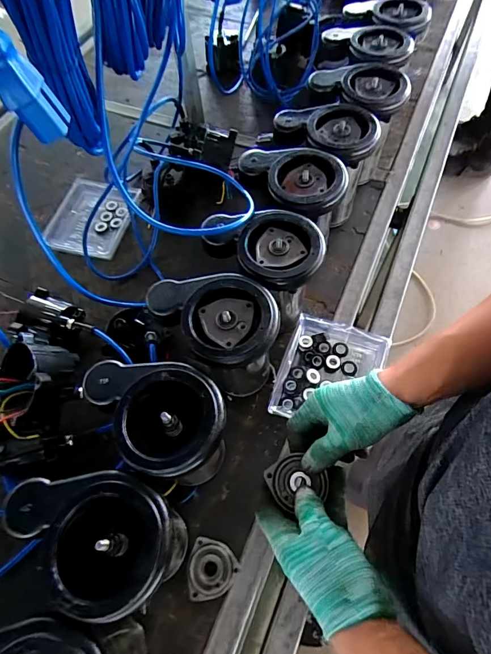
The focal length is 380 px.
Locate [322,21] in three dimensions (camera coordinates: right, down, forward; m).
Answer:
(0.186, -0.742, 0.922)

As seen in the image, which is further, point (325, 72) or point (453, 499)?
point (325, 72)

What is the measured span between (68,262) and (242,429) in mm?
466

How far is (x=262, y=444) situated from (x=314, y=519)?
22.1cm

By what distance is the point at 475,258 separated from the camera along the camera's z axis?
1607 mm

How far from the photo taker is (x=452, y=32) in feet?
3.473

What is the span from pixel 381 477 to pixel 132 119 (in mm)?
923

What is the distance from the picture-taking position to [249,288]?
18.47 inches

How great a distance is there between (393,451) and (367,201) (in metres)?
0.498

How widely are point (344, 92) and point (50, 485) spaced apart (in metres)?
0.724

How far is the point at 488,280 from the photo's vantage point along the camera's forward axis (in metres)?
1.561

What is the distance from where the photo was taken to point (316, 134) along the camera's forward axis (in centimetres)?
59.0

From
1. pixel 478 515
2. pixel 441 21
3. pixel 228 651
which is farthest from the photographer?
pixel 441 21

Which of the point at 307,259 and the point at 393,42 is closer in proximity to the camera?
the point at 307,259

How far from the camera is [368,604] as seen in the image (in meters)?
0.302

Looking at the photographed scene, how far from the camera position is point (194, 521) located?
0.517 m

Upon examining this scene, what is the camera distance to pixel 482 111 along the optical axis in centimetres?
187.6

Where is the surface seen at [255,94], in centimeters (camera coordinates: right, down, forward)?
(2.5, -54.9, 89.8)

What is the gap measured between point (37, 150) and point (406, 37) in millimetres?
799

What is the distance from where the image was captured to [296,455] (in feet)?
1.362

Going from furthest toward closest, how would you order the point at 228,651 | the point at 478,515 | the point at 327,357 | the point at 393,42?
the point at 393,42 → the point at 327,357 → the point at 228,651 → the point at 478,515

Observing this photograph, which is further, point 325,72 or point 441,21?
point 441,21

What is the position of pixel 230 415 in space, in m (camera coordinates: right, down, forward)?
(-0.023, 0.134, 0.574)
